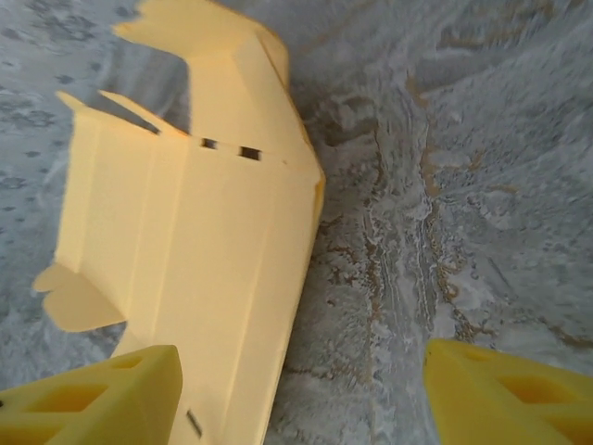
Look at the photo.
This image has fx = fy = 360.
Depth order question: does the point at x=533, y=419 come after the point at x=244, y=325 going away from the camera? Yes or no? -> No.
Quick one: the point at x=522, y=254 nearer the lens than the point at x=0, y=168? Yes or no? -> Yes.
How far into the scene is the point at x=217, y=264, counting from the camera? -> I'd estimate 188 millimeters.
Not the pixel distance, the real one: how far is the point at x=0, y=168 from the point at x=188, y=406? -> Roughly 374 millimeters.
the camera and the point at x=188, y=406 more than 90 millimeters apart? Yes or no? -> Yes.
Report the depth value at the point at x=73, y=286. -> Somewhere near 310 millimeters.
